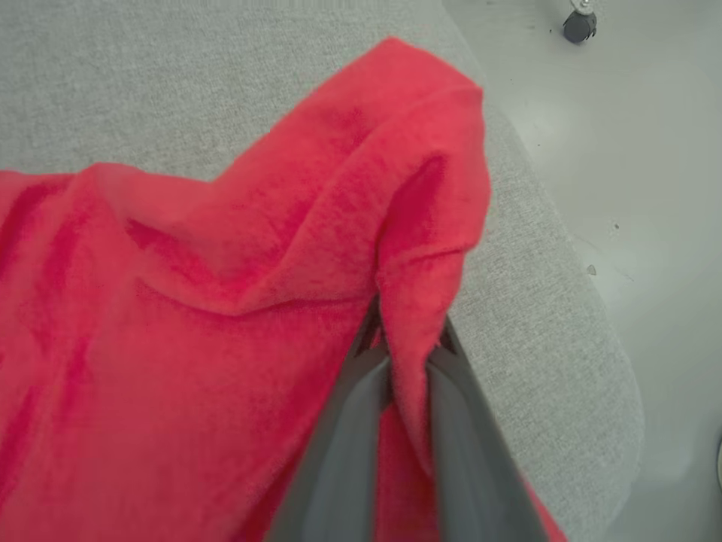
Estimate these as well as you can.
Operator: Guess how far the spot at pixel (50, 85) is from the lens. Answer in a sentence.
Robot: Looking through the camera, the spot at pixel (50, 85) is about 177 mm away.
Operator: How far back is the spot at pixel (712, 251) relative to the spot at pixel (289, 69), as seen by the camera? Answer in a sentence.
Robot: The difference in camera distance, the spot at pixel (712, 251) minus the spot at pixel (289, 69), is 392 mm.
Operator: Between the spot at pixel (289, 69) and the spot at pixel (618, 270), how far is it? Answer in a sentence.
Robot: The distance separating the spot at pixel (618, 270) and the spot at pixel (289, 69) is roughly 567 mm.
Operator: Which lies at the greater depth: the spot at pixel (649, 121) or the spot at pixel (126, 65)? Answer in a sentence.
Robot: Of the pair the spot at pixel (649, 121) and the spot at pixel (126, 65), the one farther out is the spot at pixel (649, 121).
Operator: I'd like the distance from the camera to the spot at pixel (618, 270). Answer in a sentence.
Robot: The depth at the spot at pixel (618, 270) is 544 mm.
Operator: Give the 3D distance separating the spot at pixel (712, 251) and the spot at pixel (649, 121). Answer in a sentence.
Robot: The distance of the spot at pixel (712, 251) from the spot at pixel (649, 121) is about 256 mm.
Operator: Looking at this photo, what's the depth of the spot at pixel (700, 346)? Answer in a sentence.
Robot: In this image, the depth of the spot at pixel (700, 346) is roughly 563 mm.
